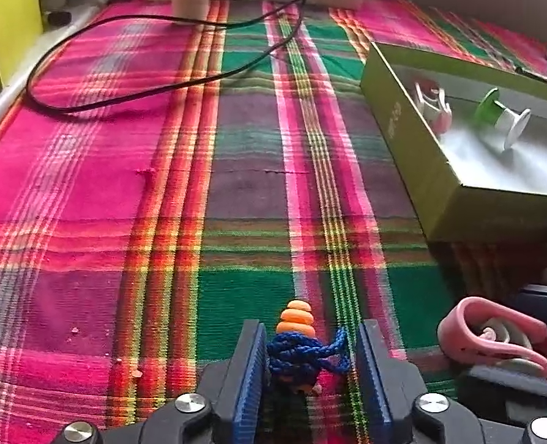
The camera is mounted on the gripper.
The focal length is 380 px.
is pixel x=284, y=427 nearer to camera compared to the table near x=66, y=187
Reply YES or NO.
YES.
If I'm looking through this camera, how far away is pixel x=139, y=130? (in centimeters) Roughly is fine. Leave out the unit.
20
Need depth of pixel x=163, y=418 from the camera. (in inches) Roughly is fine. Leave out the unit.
3
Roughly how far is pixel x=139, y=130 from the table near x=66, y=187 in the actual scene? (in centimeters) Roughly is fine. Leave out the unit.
5
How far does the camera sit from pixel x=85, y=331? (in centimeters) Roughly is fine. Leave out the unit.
12
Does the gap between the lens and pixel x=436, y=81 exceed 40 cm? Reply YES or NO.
NO.
